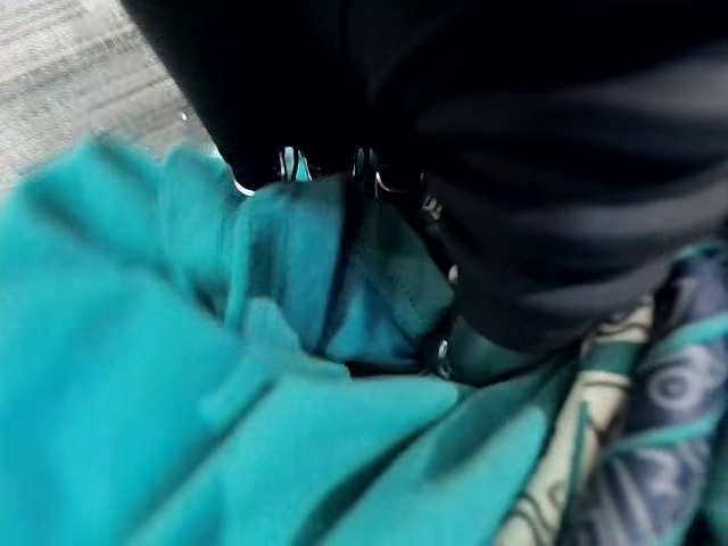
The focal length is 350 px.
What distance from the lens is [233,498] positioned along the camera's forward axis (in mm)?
65

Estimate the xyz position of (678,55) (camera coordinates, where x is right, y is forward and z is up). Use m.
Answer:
(0.030, 0.034, 0.023)

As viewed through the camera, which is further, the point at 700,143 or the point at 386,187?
the point at 386,187

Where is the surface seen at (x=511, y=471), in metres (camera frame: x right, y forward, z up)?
(0.024, 0.062, -0.031)

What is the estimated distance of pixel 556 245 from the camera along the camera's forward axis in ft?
0.171

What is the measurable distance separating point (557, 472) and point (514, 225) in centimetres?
4.2

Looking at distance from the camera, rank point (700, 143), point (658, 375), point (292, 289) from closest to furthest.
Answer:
point (700, 143)
point (658, 375)
point (292, 289)

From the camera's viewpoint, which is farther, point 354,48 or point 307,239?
point 307,239

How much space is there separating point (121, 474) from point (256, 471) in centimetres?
2.9

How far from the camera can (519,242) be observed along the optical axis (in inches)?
2.18

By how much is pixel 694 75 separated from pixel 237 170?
9.0cm

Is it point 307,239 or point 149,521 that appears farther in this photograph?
point 307,239

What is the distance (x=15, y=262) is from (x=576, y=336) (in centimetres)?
12.4

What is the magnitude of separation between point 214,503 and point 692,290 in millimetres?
93

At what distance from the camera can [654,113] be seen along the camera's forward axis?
0.037 m

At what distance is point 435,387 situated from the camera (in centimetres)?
7.5

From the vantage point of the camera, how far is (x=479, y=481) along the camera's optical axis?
6.1 centimetres

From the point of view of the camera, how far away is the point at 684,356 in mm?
58

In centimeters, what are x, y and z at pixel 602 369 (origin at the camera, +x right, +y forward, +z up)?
(4.1, 6.4, -1.4)

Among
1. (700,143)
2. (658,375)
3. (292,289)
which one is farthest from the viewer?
(292,289)

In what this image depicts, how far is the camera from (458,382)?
8.5cm

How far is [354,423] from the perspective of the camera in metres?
0.069
